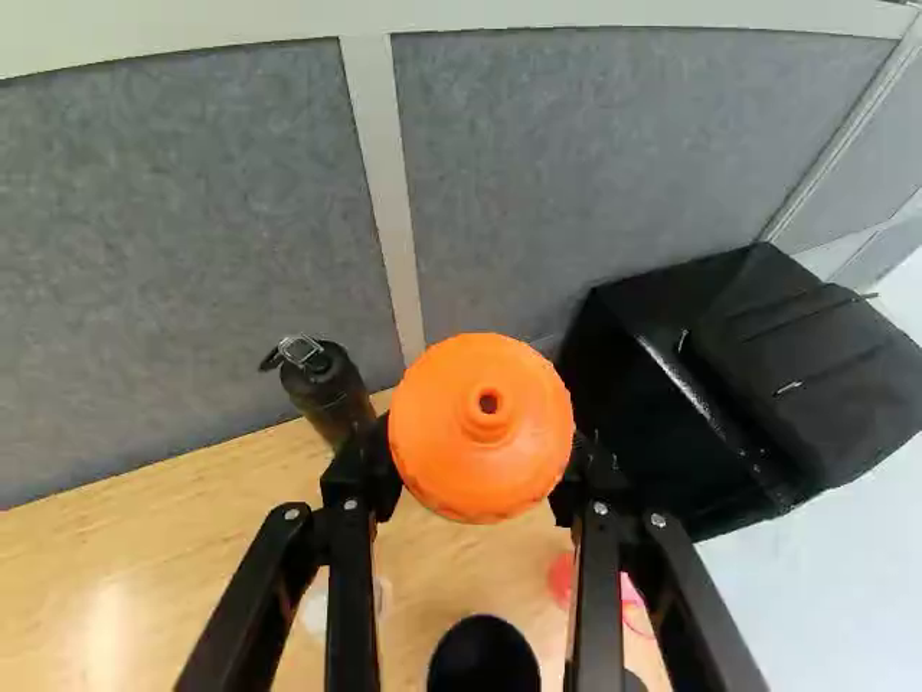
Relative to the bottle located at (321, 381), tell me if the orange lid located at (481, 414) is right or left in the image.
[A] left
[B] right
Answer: [B] right
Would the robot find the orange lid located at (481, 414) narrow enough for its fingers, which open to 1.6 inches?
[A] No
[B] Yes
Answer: [A] No
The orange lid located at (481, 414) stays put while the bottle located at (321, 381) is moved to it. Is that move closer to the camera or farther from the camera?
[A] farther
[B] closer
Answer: [B] closer
